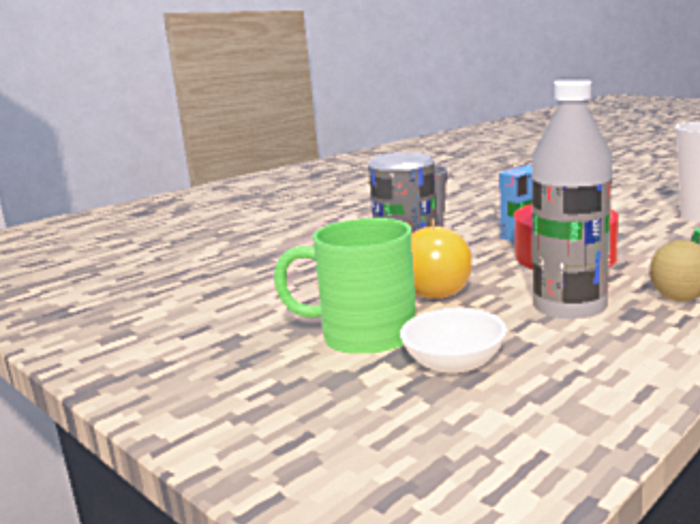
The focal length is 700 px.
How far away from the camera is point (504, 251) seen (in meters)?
0.767

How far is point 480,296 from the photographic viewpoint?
65.6cm

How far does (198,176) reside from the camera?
7.869 feet

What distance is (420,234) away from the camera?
2.112ft

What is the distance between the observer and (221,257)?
2.737ft

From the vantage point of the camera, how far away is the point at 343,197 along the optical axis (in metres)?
1.049

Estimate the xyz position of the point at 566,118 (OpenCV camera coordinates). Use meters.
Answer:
(0.177, -0.119, 0.548)

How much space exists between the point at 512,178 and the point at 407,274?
0.262 metres

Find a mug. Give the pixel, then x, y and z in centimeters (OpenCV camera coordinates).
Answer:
(358, 283), at (0.9, 1.6, 55.0)

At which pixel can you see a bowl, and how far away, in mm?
(454,336), 564 mm

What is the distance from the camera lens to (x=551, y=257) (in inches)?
22.77

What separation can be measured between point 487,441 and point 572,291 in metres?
0.196

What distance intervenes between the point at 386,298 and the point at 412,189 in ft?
0.506

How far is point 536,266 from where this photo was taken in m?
0.599

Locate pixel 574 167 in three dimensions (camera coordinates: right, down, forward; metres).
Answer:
(0.182, -0.077, 0.542)

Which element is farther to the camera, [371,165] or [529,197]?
[529,197]

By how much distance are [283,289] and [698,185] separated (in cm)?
52.1

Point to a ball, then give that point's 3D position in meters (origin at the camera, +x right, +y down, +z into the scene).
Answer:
(681, 270), at (0.288, 0.008, 0.566)
